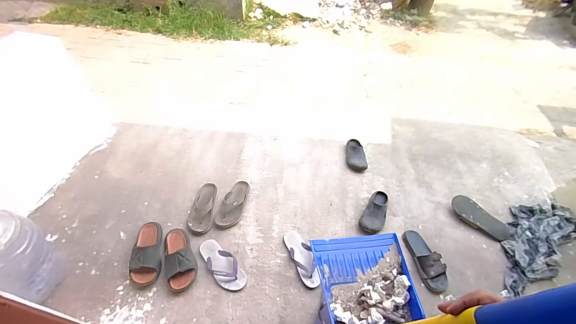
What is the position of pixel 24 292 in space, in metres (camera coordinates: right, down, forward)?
(-0.861, 0.426, 0.883)

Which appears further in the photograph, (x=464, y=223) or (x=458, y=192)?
(x=458, y=192)

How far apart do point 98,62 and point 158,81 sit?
20.58 inches

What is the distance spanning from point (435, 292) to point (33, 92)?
1.90 meters

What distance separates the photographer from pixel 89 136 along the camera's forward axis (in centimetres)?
141.8

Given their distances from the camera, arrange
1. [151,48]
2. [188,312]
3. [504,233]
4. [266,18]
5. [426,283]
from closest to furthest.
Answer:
1. [188,312]
2. [426,283]
3. [504,233]
4. [151,48]
5. [266,18]

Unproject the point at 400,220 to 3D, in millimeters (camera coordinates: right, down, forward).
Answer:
(520, 270, 1255)

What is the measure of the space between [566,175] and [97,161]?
2.67 m

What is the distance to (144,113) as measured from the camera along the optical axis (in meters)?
1.63

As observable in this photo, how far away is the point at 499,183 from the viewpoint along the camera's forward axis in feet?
4.82

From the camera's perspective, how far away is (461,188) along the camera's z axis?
142.2cm

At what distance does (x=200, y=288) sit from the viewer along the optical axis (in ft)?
3.29

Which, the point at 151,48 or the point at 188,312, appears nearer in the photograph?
the point at 188,312

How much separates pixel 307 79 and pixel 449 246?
1.51 m

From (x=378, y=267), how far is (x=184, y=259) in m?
0.71

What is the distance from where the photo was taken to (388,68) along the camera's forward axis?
2219 mm

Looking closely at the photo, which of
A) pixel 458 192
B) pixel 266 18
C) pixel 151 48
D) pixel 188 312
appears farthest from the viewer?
pixel 266 18

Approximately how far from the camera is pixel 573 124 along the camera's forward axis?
1900mm

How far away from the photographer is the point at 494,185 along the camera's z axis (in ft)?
4.82

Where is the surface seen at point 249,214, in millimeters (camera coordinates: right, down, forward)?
(-180, 242, 1249)

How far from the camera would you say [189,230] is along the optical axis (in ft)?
3.83

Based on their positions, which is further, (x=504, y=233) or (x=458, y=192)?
(x=458, y=192)

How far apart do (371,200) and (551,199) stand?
3.140 feet
